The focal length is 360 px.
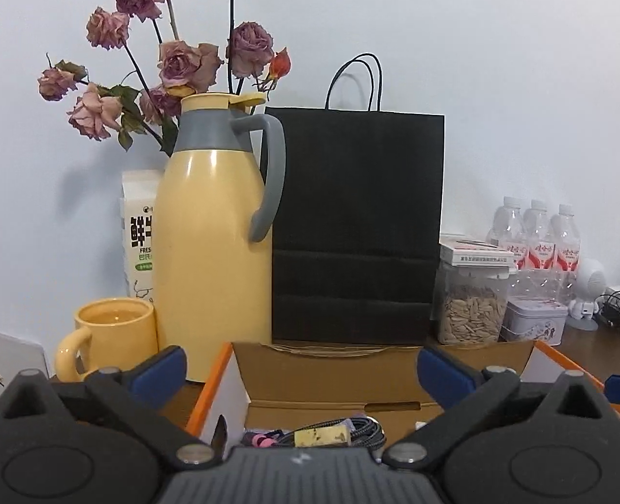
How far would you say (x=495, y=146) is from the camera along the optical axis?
1.856 feet

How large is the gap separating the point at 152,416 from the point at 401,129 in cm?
47.3

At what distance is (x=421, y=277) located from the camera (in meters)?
0.491

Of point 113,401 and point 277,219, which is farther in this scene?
point 277,219

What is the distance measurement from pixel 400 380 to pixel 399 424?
1.77 inches

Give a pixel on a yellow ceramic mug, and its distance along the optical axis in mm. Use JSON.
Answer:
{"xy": [116, 338], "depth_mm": 331}

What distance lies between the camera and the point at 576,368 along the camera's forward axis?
0.260m

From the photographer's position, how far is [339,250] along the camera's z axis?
19.66 inches

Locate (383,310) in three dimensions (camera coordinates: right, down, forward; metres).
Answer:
(0.104, 0.082, 0.501)

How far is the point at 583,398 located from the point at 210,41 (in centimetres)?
68.5

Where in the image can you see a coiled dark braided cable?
(354,432)

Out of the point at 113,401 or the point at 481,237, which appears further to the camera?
the point at 481,237

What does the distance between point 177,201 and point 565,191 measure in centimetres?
67.2

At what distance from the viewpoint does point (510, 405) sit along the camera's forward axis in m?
0.078

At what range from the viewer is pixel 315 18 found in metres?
0.541

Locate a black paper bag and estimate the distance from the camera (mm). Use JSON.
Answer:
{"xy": [356, 226], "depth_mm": 493}

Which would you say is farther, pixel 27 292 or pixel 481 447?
pixel 27 292

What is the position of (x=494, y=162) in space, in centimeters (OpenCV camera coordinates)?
(32.7, -15.9, 57.1)

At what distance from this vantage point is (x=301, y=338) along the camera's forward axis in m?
0.514

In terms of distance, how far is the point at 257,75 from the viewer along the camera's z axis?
1.373ft
